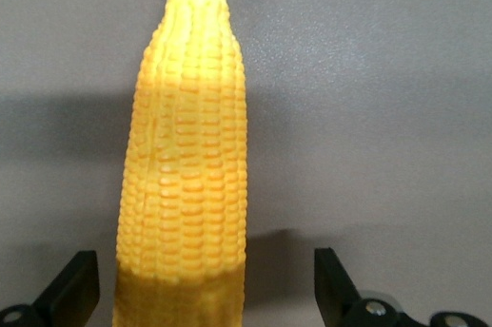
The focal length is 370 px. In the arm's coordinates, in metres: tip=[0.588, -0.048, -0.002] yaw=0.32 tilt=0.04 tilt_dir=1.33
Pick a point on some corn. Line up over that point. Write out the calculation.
Corn: at (182, 177)
Going straight down, the gripper lands at: (207, 254)
Gap right in the picture ~ -0.006 m
Gap up in the picture ~ 0.045 m
Picture right, in the arm's axes = (cos(yaw), sin(yaw)) = (cos(0.32), sin(0.32)) = (0.949, 0.315)
Picture up, in the arm's axes = (-sin(yaw), cos(yaw)) = (-0.315, 0.949)
Move = gap right * picture right + gap up * picture up = -0.006 * (0.949, 0.315) + 0.045 * (-0.315, 0.949) = (-0.020, 0.041) m
New position = tip + move = (0.588, -0.048) + (-0.020, 0.041) = (0.568, -0.007) m
Length of the move = sqrt((-0.020)**2 + 0.041**2) = 0.046 m
Lined up to begin with (within 0.02 m)? 0.046 >= 0.02, so no
